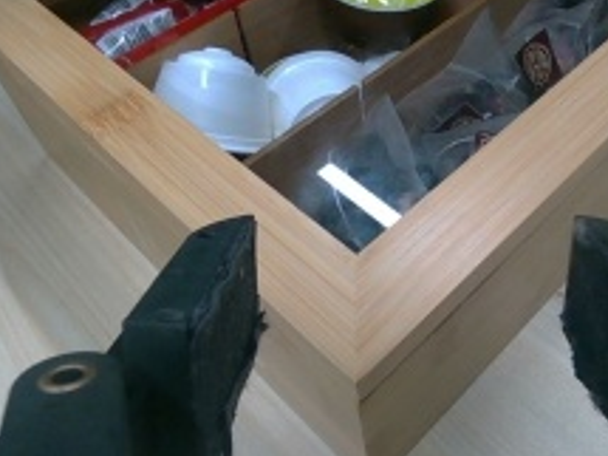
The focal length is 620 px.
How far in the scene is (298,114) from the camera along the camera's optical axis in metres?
0.225

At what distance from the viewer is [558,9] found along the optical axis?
0.253 meters

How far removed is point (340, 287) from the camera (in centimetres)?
14.6

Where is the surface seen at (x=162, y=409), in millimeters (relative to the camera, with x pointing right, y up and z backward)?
(-16, -20, -71)

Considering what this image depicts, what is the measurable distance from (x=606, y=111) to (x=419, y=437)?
11.9 centimetres

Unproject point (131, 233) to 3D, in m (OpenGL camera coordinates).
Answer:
(-0.069, -0.002, -0.257)

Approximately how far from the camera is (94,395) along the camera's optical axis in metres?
0.065

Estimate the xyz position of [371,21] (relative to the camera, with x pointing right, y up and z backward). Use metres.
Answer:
(0.027, 0.082, -0.241)

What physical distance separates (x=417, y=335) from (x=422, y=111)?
0.374 ft

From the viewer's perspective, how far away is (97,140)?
0.621 feet

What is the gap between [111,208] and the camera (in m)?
0.254

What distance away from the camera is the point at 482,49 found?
0.228m

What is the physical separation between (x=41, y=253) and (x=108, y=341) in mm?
60

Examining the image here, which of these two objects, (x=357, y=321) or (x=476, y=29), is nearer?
(x=357, y=321)

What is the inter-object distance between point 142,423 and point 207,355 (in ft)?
0.033

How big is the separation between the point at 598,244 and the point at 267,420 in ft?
0.531

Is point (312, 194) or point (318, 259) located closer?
point (318, 259)

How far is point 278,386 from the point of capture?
21.2cm

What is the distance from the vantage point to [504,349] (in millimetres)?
222

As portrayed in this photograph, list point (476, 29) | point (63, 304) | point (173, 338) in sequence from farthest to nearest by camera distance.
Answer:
point (63, 304) → point (476, 29) → point (173, 338)

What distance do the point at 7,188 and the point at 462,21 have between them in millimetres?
225

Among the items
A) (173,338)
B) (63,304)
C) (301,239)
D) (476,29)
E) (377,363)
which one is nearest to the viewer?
(173,338)

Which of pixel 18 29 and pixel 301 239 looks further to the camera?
pixel 18 29
